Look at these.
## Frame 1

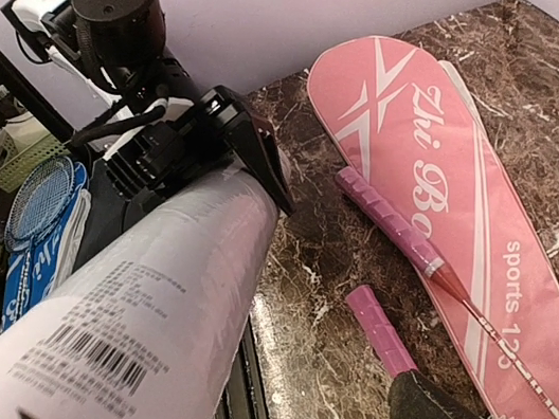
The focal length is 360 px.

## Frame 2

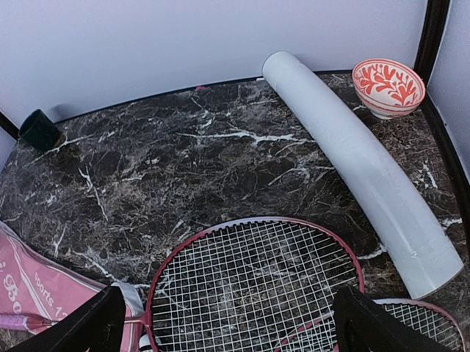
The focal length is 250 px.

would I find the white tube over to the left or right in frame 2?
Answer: right
